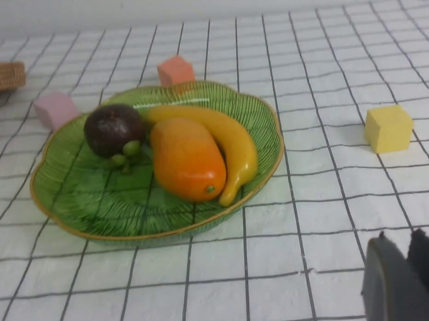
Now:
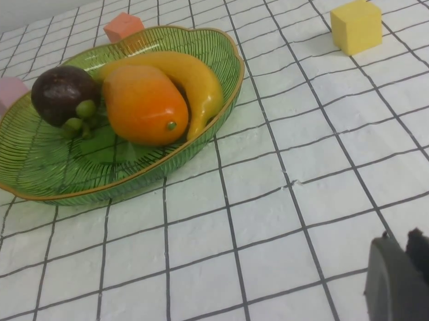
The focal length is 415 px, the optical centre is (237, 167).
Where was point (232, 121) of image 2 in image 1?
[262, 192]
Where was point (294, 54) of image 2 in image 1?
[327, 138]
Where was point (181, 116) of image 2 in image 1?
[220, 182]
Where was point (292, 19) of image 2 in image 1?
[330, 101]
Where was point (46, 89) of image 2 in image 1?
[101, 124]
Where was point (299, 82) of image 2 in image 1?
[328, 168]
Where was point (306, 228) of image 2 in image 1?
[316, 319]
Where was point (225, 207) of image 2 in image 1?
[244, 278]
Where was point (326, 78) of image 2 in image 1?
[353, 172]
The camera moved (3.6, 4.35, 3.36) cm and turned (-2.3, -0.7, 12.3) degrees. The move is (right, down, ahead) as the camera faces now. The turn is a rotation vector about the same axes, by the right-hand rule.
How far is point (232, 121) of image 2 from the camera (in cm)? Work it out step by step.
Match in image 1: (262, 192)
Lens distortion: small
Corrected for the turn = (262, 192) rotated by (2.3, 0.7, -12.3) degrees = (270, 169)
Parallax in y = 169 − 121 = 48 px
Pixels from centre = 169 − 167 = 2 px
Depth = (focal length × move down − pixels from centre × move ahead) ÷ parallax = (415 × 4.35 − 2 × 3.36) ÷ 48 = (1805.25 − 6.72) ÷ 48 = 1798.53 ÷ 48 = 37.5 cm
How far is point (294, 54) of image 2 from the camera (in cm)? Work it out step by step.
Match in image 1: (327, 138)
Lens distortion: small
Corrected for the turn = (327, 138) rotated by (2.3, 0.7, -12.3) degrees = (323, 102)
Parallax in y = 102 − 54 = 48 px
Pixels from centre = 102 − 167 = -65 px
Depth = (focal length × move down − pixels from centre × move ahead) ÷ parallax = (415 × 4.35 − (-65) × 3.36) ÷ 48 = (1805.25 − (-218.4)) ÷ 48 = 2023.65 ÷ 48 = 42.2 cm
